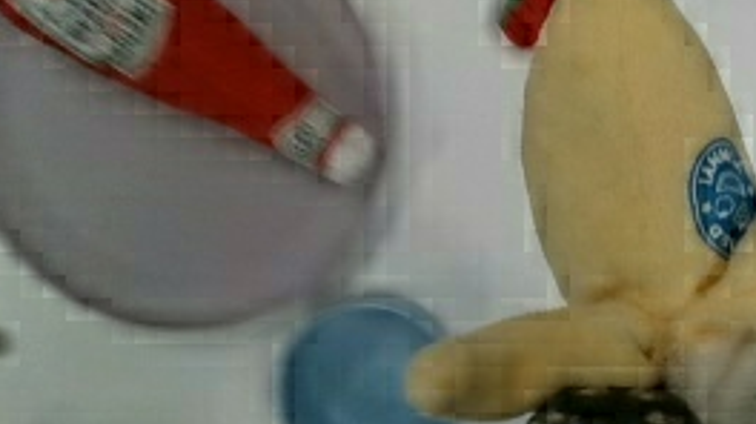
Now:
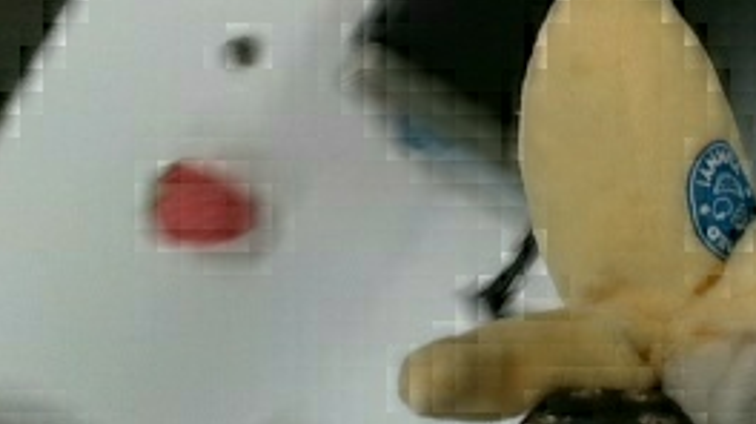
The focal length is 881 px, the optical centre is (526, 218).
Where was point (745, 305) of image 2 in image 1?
moved
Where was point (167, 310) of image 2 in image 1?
out of view
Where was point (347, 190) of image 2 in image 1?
out of view
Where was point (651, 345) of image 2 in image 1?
moved
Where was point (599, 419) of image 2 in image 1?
on the gripper
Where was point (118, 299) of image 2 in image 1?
out of view
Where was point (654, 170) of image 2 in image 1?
moved
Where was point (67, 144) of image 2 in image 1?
out of view
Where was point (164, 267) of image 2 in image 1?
out of view
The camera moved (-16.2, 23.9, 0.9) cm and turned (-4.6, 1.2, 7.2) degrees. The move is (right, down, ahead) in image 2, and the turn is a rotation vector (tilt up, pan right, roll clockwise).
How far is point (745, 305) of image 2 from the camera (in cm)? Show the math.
In image 1: it moved, so can't triangulate
Depth by eye ~ 15.1 cm
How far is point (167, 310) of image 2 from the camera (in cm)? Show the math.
In image 1: out of view, so can't triangulate
Depth by eye ~ 51.3 cm
